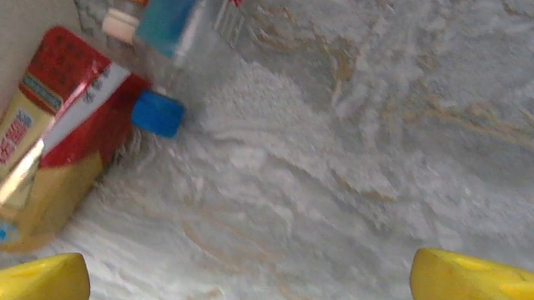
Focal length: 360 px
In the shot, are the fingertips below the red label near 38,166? yes
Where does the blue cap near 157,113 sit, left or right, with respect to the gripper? left
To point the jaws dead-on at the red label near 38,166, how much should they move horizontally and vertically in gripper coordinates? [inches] left: 4.9 in / down: 1.4 in
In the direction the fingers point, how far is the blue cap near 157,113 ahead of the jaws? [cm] roughly 13.5 cm
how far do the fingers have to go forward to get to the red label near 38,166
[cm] roughly 11.5 cm
